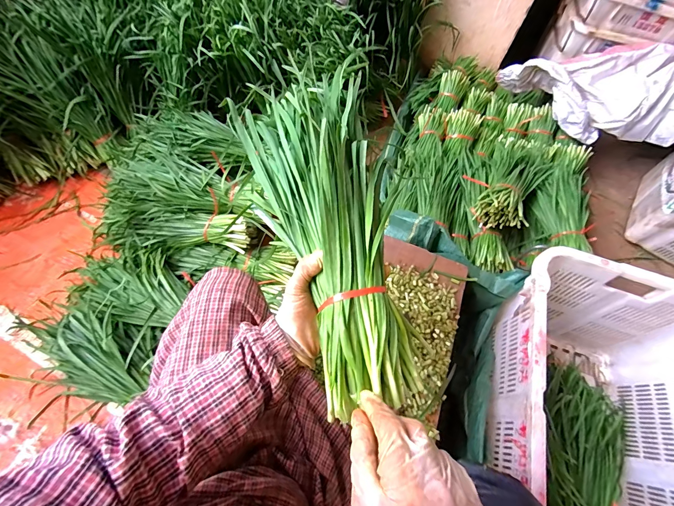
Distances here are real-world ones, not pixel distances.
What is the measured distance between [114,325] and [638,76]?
5.908ft

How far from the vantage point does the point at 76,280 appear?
898 millimetres

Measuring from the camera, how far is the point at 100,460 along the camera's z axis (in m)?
0.273

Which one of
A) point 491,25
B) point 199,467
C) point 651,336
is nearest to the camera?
point 199,467

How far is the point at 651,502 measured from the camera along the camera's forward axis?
0.702 metres

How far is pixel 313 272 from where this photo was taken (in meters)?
0.360

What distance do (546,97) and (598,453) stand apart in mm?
1196

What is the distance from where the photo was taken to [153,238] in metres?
0.901

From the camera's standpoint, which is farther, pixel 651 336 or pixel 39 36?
pixel 39 36

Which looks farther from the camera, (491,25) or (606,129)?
(491,25)

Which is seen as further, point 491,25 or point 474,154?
point 491,25

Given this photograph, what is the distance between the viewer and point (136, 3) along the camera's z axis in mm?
941

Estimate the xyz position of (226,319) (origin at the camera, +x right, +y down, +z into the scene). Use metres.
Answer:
(-0.164, 0.098, 0.468)

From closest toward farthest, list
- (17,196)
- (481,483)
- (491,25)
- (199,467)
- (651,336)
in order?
1. (199,467)
2. (481,483)
3. (651,336)
4. (17,196)
5. (491,25)

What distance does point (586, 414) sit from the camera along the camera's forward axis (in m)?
0.749

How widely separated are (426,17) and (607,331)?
1299 millimetres

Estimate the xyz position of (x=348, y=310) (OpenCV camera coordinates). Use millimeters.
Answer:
(12, 61, 332)

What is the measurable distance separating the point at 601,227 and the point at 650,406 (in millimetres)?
633

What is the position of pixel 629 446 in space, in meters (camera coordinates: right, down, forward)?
(0.732, 0.484, 0.787)

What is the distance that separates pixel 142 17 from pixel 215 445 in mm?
1192

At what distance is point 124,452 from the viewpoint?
0.925ft

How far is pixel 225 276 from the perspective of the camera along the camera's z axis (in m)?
0.511

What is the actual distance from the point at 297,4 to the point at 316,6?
6.0 cm
